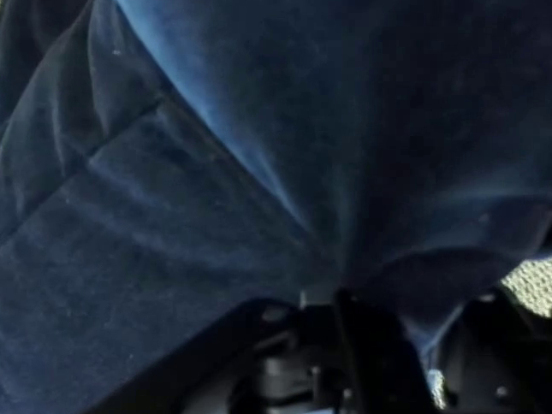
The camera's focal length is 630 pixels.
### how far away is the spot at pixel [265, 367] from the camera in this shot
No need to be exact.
Estimated at 11 centimeters.

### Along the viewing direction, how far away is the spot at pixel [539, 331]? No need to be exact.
The spot at pixel [539, 331] sits about 11 centimeters away.

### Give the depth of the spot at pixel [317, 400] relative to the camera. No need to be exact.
Depth: 13 centimeters.

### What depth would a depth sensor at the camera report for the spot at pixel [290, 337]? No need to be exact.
It's 12 centimeters away.

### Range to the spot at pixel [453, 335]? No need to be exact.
It's about 13 centimeters away.

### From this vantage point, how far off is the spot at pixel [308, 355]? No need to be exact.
That's 12 centimeters.

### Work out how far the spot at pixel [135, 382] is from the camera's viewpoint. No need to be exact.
About 10 centimeters.

